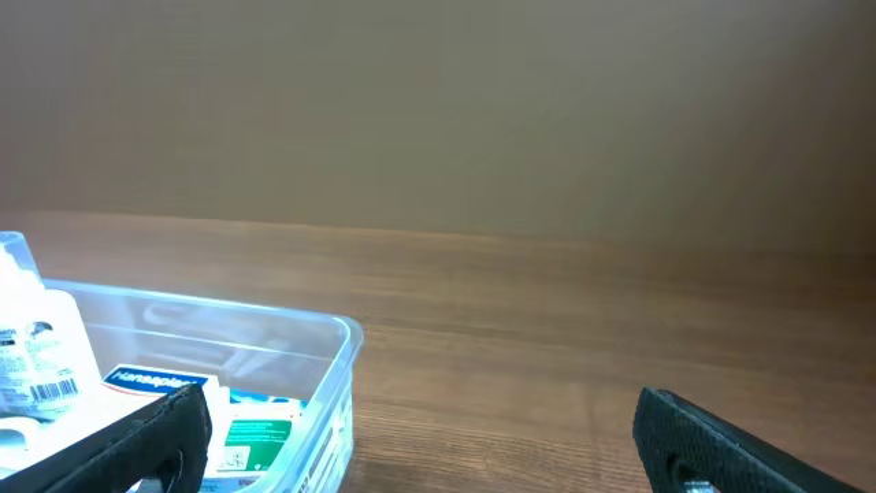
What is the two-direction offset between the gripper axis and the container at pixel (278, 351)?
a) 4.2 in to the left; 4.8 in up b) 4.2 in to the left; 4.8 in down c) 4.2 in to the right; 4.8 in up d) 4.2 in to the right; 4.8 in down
b

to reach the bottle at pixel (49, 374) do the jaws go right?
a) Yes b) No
b

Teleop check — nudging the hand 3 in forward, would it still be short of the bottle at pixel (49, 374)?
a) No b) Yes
b

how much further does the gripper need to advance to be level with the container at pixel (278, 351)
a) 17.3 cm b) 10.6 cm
a

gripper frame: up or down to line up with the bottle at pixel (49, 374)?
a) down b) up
a

